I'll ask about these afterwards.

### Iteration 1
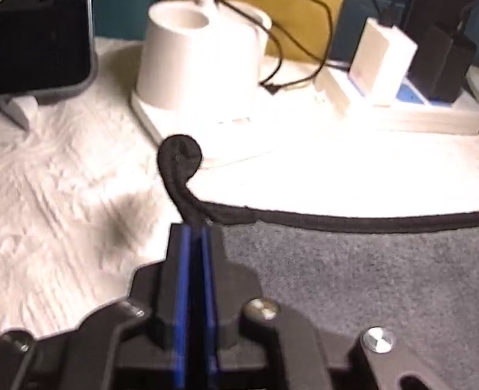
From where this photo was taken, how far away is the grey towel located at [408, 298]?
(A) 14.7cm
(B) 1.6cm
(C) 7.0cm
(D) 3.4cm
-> (A) 14.7cm
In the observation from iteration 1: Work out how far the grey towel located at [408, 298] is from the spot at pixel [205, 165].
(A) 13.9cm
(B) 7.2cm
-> (A) 13.9cm

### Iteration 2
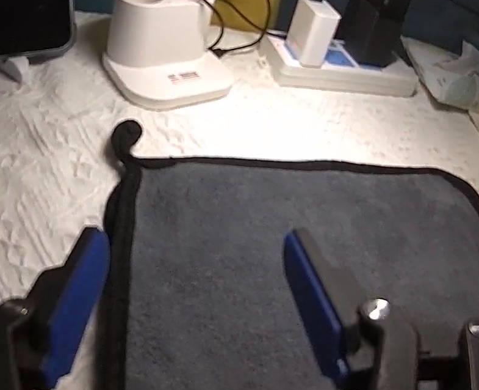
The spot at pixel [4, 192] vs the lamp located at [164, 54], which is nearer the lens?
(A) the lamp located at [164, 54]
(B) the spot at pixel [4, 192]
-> (B) the spot at pixel [4, 192]
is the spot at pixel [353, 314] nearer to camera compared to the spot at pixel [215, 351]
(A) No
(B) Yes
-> (B) Yes
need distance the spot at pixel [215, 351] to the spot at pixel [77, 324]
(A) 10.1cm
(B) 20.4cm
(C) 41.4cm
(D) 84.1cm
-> (A) 10.1cm
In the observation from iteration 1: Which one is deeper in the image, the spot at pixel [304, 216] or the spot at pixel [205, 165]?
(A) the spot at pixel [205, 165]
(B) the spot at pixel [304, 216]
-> (A) the spot at pixel [205, 165]
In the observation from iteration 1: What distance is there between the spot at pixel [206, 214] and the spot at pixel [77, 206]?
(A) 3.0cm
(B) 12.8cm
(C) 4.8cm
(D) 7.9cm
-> (D) 7.9cm
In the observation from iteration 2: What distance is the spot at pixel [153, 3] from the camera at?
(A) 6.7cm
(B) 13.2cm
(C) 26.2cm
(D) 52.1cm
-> (C) 26.2cm
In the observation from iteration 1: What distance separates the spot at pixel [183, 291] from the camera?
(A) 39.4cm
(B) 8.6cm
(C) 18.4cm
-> (B) 8.6cm
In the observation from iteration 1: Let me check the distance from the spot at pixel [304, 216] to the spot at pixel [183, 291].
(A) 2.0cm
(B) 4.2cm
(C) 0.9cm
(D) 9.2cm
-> (D) 9.2cm
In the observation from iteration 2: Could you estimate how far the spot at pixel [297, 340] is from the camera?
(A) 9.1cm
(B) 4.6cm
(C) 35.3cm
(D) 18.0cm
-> (D) 18.0cm
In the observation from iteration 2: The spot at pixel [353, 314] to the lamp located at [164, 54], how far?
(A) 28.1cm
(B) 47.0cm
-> (A) 28.1cm
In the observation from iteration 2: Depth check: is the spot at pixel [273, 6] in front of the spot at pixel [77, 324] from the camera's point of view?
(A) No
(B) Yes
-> (A) No
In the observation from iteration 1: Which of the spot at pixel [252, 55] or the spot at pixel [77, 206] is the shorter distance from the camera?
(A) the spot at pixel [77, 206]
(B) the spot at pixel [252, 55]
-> (A) the spot at pixel [77, 206]
